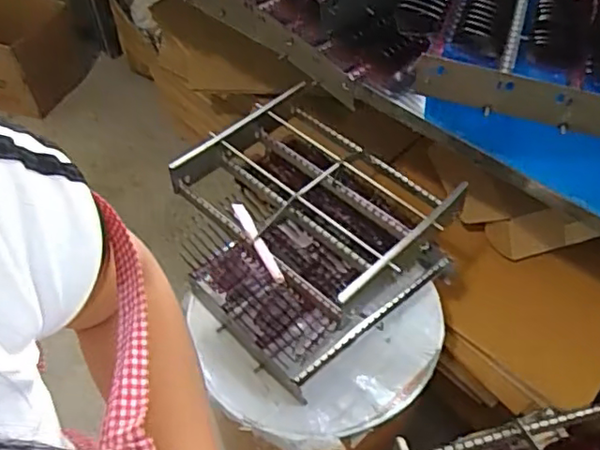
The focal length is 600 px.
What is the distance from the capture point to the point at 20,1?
2074 millimetres

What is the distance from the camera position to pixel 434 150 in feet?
3.985

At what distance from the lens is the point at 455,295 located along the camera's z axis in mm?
1111

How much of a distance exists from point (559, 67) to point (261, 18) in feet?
1.706

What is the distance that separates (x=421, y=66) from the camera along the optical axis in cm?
65.9

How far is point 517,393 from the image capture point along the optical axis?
101.7 cm

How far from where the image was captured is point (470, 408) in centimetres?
117.2

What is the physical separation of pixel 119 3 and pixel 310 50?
120.3 centimetres

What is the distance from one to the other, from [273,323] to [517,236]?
21.61 inches

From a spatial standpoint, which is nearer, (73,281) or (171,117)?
(73,281)

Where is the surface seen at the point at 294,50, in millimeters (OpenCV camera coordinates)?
(-8, -276, 952)

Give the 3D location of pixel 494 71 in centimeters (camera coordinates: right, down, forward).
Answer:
(21.0, -16.6, 64.0)

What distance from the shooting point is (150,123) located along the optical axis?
210.4 cm

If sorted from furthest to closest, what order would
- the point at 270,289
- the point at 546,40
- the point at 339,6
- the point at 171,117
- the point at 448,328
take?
the point at 171,117, the point at 448,328, the point at 339,6, the point at 270,289, the point at 546,40

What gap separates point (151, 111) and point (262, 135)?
1326 millimetres

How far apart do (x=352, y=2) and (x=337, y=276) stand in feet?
1.318

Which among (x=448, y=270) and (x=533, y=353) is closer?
(x=448, y=270)

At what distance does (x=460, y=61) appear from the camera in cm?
65.1

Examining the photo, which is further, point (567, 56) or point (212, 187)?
point (212, 187)

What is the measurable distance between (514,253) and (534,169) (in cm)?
36.0

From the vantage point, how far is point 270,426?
79.1 centimetres

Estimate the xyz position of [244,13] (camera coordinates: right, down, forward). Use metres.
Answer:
(-0.092, -0.350, 1.007)

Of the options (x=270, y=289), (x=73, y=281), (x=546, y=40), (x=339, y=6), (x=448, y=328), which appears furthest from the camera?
(x=448, y=328)
